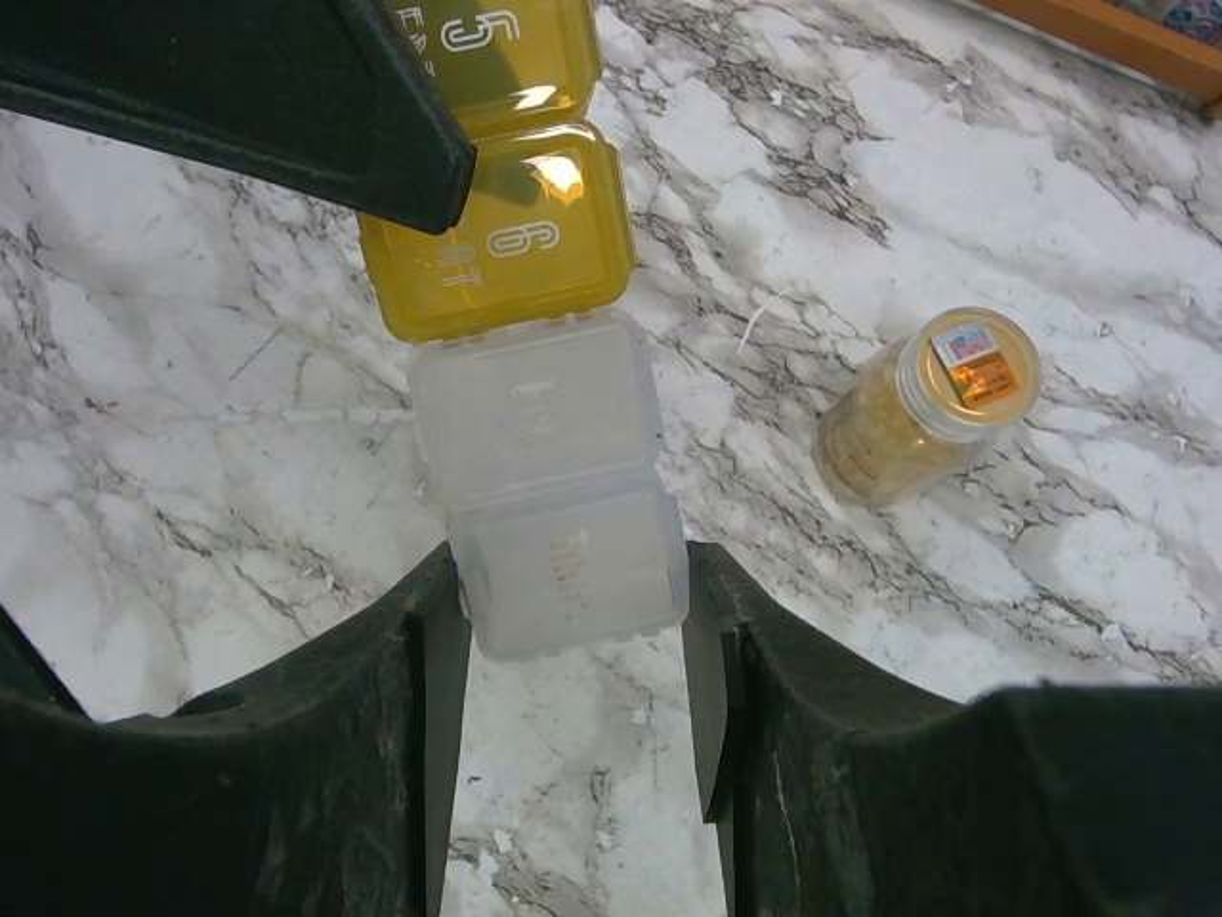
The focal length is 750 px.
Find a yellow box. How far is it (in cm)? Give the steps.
Pixel: (541, 239)
Endpoints: (368, 259), (624, 206)
Apparent size = sqrt((624 - 368)^2 + (259 - 206)^2) = 261 px
Actual size: about 4.3 cm
Distance = focal length * actual size / apparent size = 750 * 4.3 / 261 = 12.4 cm
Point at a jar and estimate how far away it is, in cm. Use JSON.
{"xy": [936, 396], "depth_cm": 22.3}
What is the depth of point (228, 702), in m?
0.072
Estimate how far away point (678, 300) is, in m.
0.331
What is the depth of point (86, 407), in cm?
31.3
